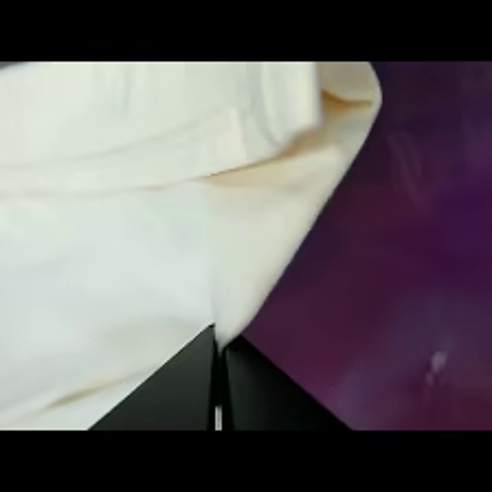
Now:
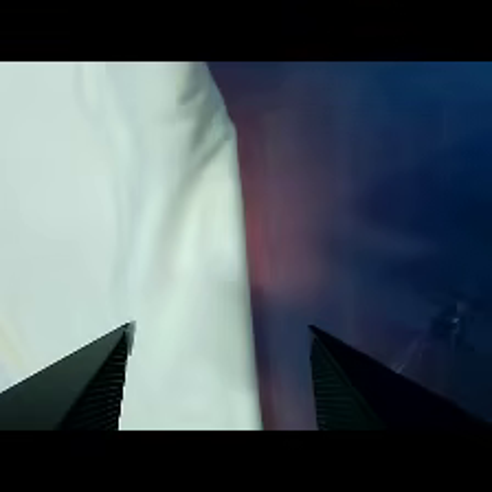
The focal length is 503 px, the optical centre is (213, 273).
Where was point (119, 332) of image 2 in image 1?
on the gripper
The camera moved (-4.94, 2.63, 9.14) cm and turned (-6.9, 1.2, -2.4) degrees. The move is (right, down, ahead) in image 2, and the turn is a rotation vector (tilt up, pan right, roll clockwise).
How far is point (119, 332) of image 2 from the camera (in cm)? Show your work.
In image 1: it moves with the camera, so can't triangulate
Depth by eye ≈ 15.6 cm
